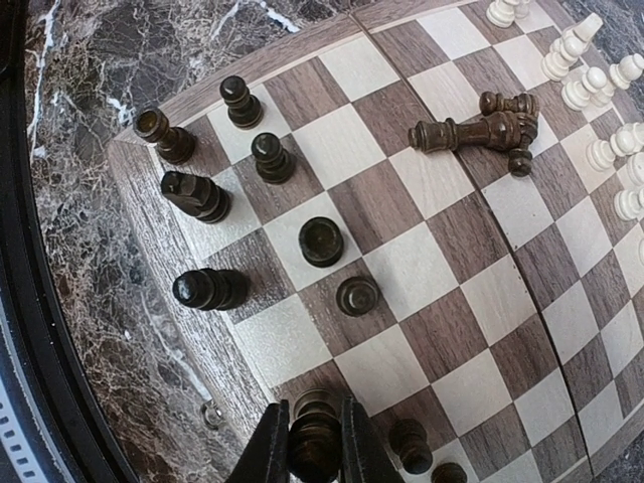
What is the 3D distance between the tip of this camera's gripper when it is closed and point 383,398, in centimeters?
4.8

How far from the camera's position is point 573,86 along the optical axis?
0.131 metres

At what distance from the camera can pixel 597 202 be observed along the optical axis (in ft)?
0.435

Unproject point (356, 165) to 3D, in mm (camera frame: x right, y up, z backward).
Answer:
(18, 32, -141)

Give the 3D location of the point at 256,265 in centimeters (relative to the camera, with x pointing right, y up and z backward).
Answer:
(-2.3, -0.9, -14.0)

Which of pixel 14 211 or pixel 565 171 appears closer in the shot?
pixel 565 171

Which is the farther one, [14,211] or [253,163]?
[14,211]

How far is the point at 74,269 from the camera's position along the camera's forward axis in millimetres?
171

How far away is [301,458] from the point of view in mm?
66

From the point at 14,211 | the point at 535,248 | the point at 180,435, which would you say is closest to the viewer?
the point at 535,248

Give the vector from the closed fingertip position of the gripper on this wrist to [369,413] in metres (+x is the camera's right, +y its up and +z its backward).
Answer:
(0.023, -0.019, -0.037)

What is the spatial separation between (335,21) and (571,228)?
0.154 m

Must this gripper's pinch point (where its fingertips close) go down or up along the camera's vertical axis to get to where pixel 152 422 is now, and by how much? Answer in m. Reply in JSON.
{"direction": "down", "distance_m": 0.047}

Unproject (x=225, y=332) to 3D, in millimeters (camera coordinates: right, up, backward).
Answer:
(-36, -38, -138)

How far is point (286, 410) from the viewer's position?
83 mm

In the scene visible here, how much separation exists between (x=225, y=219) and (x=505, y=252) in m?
0.121

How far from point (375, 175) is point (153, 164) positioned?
0.102 metres

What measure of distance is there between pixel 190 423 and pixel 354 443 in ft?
0.417

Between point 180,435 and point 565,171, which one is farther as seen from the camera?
point 180,435

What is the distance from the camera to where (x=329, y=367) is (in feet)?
0.437

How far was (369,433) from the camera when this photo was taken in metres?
0.070

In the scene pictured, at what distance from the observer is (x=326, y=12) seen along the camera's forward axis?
0.181m

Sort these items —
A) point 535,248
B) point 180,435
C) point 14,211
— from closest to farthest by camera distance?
point 535,248
point 180,435
point 14,211

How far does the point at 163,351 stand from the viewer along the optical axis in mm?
162

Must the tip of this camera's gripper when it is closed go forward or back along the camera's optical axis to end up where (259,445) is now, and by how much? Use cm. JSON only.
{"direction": "back", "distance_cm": 2.6}

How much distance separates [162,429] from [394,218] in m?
0.162

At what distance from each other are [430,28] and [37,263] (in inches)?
10.59
